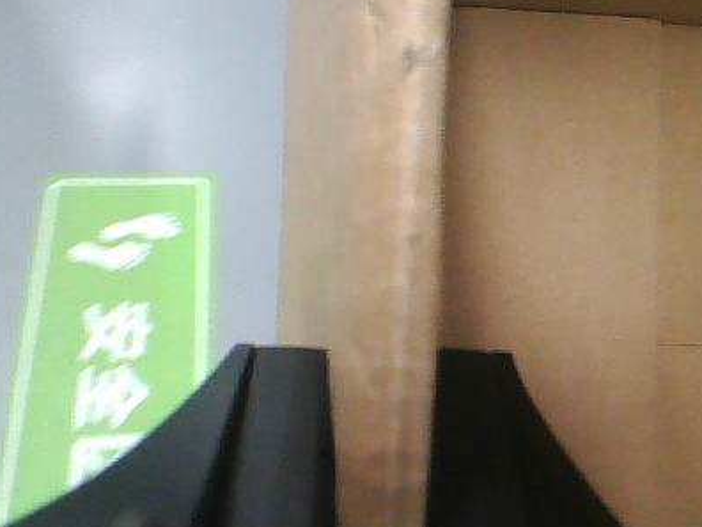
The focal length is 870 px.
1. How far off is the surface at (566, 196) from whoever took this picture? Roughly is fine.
The surface at (566, 196) lies at roughly 34cm from the camera.
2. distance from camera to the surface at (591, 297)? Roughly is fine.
The camera's distance to the surface at (591, 297) comes out to 34cm.
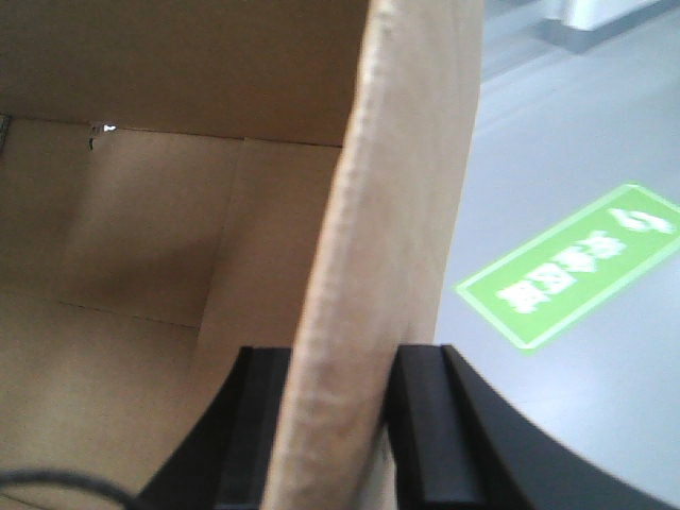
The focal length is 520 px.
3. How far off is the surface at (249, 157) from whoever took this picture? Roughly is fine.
The surface at (249, 157) lies at roughly 36cm from the camera.
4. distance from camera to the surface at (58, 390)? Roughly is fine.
The camera's distance to the surface at (58, 390) comes out to 34cm.
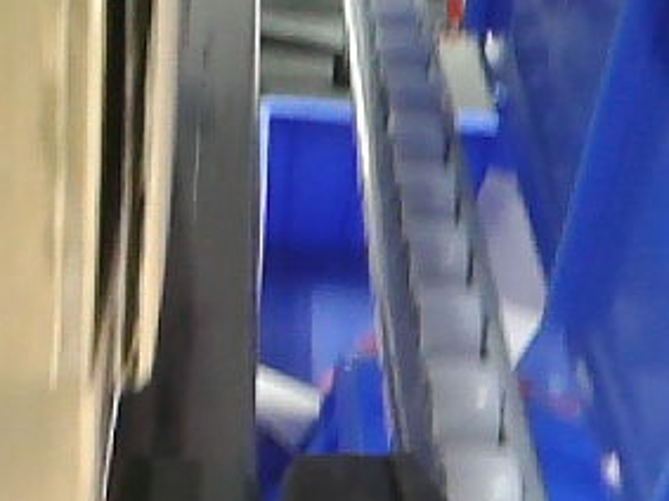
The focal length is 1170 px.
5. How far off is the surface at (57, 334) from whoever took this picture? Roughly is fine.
The surface at (57, 334) lies at roughly 18cm from the camera.
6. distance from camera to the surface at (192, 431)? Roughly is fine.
The camera's distance to the surface at (192, 431) comes out to 32cm.
